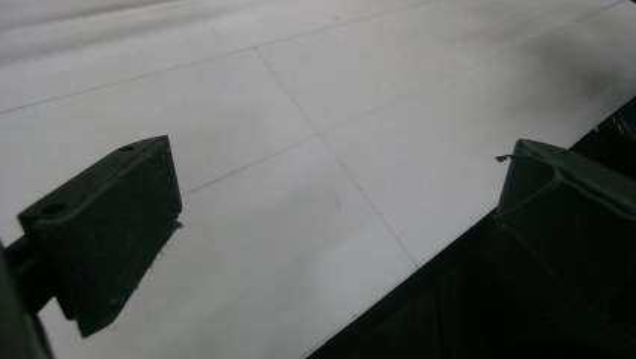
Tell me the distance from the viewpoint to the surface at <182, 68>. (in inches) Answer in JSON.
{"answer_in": 8.9}
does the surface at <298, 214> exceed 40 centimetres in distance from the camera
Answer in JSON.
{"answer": false}
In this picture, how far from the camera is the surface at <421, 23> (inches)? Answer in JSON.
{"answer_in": 12.6}
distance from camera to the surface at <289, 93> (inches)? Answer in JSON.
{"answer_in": 9.3}
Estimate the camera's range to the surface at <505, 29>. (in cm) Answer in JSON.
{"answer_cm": 35.3}
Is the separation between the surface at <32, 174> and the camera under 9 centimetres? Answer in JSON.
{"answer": false}
